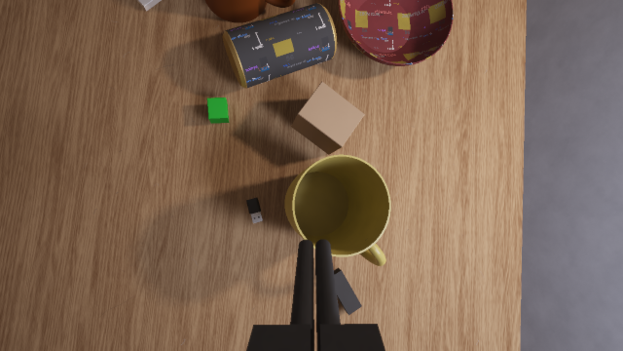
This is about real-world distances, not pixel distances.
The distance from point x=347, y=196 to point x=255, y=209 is 0.117 m.
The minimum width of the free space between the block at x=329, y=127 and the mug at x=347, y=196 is 0.020 m.
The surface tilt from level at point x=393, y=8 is 0°.
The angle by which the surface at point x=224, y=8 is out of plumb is 0°.
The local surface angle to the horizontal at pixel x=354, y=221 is 87°.
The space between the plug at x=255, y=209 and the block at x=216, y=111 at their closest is 0.099 m.
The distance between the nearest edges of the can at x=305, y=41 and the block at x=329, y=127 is 0.032 m.
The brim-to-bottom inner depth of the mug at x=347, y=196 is 0.115 m.
